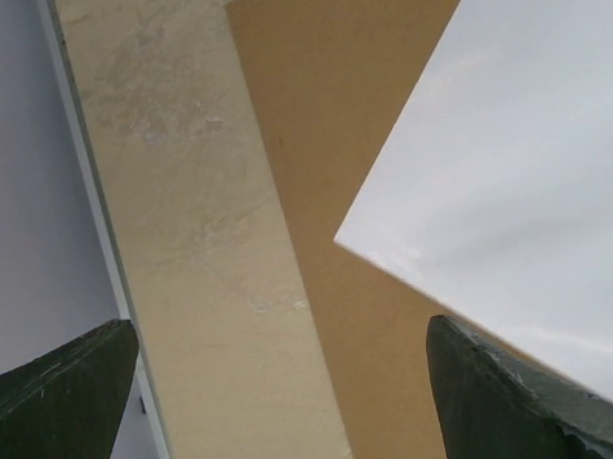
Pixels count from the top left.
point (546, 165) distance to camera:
35.7 cm.
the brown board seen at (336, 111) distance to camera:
40.0 cm.
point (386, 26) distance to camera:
38.6 cm.
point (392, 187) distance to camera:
38.8 cm.
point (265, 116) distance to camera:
41.6 cm.
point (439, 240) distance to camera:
38.0 cm.
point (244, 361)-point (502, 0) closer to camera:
Point (502, 0).
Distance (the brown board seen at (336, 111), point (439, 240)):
11.7 cm.
